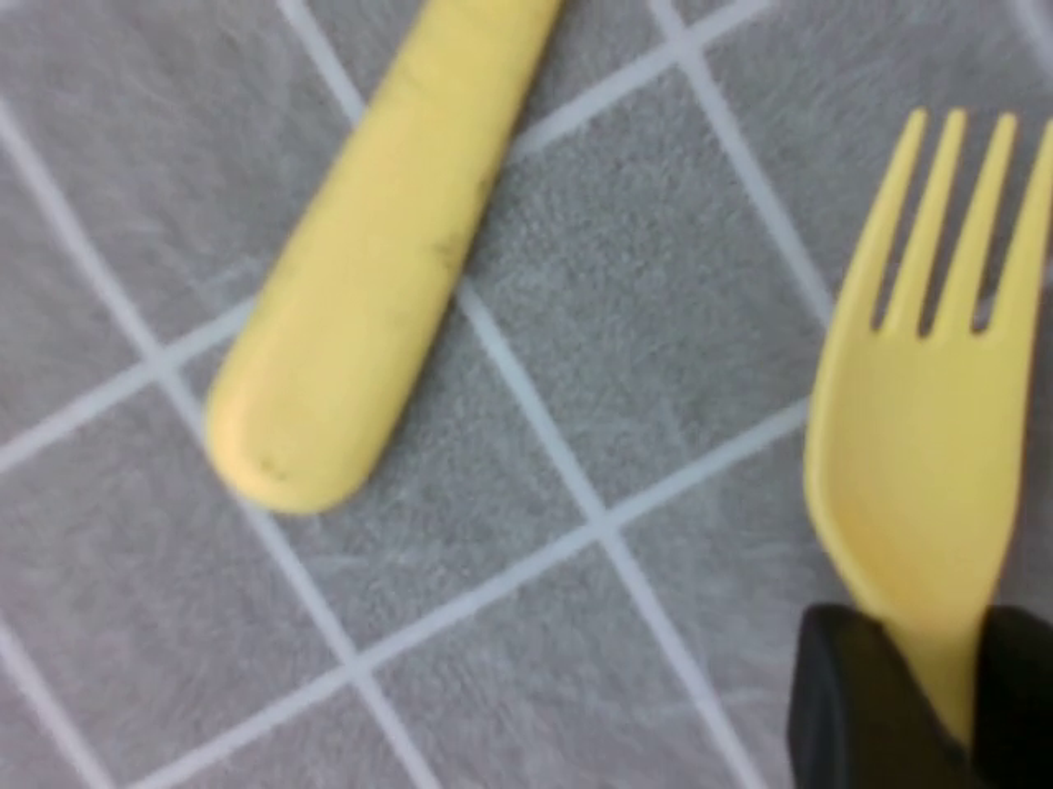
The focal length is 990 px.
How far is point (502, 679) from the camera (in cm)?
14.6
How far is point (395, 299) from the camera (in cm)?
13.1
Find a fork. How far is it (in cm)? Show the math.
Pixel: (918, 411)
Edges: (811, 411), (1022, 435)
Apparent span = √((1022 - 811)² + (435 - 411)²) = 212 px
Physical span ≈ 2.5 cm
Distance = focal length · physical span / apparent span = 990 · 2.5 / 212 = 11.7 cm
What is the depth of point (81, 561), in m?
0.140
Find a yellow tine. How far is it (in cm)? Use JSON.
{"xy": [912, 283], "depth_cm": 12.1}
